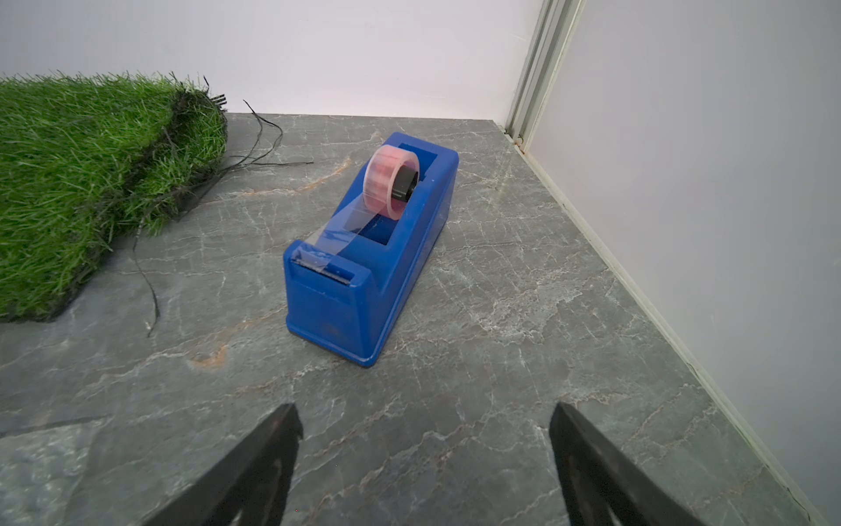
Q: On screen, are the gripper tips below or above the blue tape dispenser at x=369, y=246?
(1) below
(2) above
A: 1
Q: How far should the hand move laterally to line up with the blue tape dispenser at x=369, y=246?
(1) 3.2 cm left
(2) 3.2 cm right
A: 1
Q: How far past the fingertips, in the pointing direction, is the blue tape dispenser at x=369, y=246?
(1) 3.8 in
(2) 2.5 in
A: 1
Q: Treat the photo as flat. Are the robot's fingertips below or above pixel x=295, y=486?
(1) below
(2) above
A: 2
